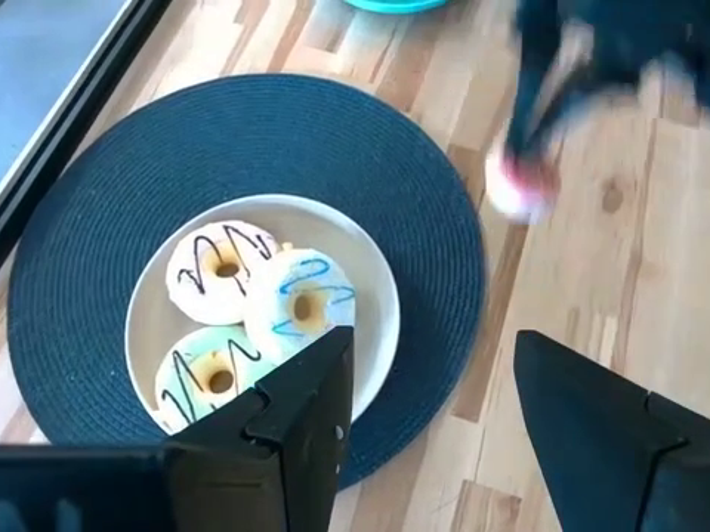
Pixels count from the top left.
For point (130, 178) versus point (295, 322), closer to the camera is point (295, 322).
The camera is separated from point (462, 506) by 33.7 centimeters.
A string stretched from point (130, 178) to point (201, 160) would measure 6.3 centimeters.
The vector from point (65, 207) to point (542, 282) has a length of 41.4 centimeters.
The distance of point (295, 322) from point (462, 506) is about 17.9 centimeters.
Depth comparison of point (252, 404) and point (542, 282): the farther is point (542, 282).
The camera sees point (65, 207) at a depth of 43.8 centimeters.
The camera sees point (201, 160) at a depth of 44.7 centimeters.
